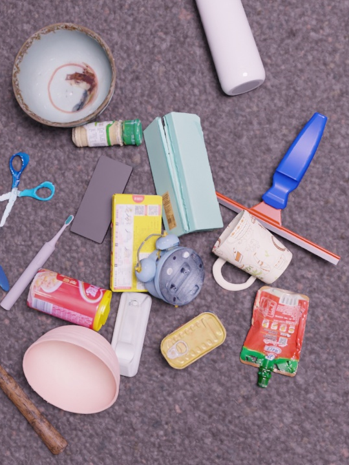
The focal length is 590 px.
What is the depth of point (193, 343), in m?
0.883
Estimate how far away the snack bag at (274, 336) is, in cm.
90.7
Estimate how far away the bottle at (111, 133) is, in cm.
94.9
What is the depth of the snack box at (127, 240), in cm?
92.5
